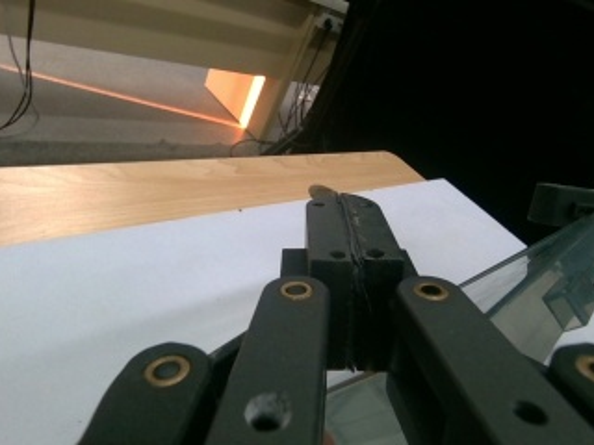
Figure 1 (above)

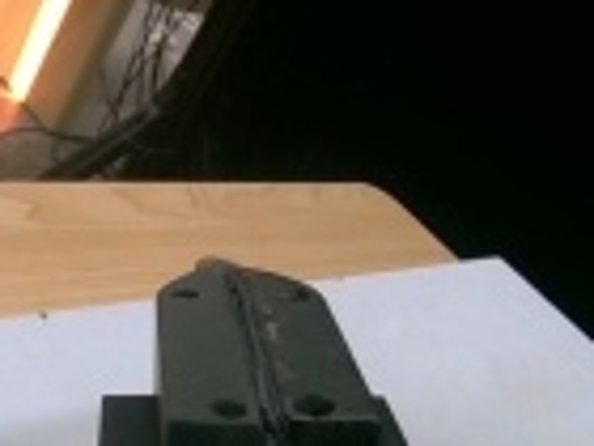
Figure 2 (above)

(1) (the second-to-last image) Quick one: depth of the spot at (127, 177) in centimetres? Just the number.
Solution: 36.1
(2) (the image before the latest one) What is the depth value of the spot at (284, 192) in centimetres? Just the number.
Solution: 45.0
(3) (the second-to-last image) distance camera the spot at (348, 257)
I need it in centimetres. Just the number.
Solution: 8.3
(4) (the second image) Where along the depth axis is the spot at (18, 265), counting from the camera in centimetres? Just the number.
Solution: 37.7
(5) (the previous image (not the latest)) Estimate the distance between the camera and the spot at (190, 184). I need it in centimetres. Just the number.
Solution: 39.1
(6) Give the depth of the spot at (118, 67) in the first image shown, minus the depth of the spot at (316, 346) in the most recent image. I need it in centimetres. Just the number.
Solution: 190.5
